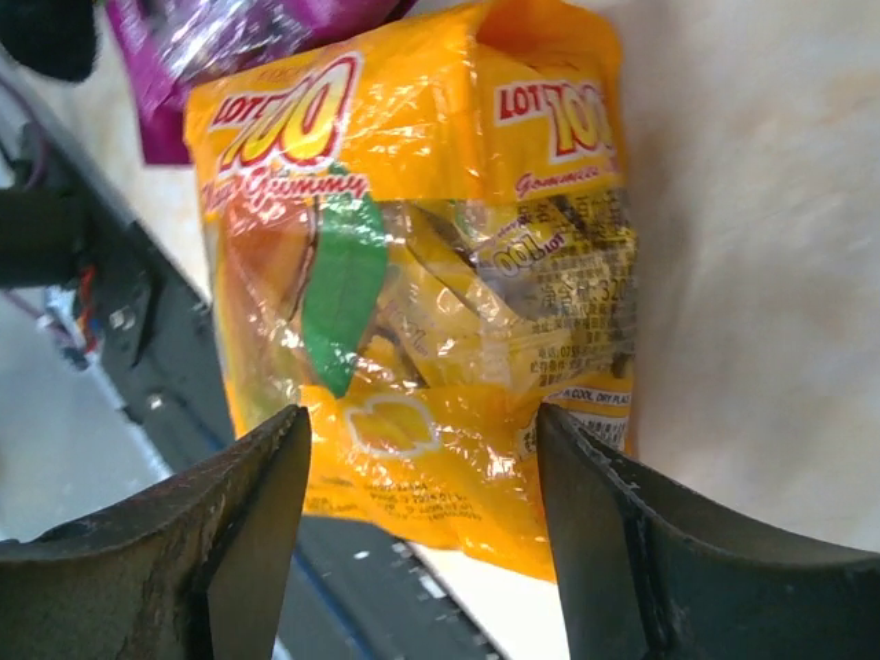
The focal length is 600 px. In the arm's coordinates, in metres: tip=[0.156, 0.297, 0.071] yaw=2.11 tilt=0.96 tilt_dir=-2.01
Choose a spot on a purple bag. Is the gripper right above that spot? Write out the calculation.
Purple bag: pixel (189, 40)
Where the gripper would land: (423, 415)
Gap right in the image ≈ -0.098 m
Gap up in the image ≈ 0.110 m
Image right, in the arm's axes = (cos(yaw), sin(yaw)) = (cos(2.11), sin(2.11)) = (-0.513, 0.858)
Image up, in the arm's axes = (-sin(yaw), cos(yaw)) = (-0.858, -0.513)
Move = gap right × image right + gap up × image up = -0.098 × (-0.513, 0.858) + 0.110 × (-0.858, -0.513) = (-0.044, -0.141) m
Goal = tip + move = (0.156, 0.297) + (-0.044, -0.141) = (0.112, 0.156) m
Length of the move = √((-0.044)² + (-0.141)²) = 0.148 m
Lined up (within 0.02 m)? 0.148 ≥ 0.02, so no
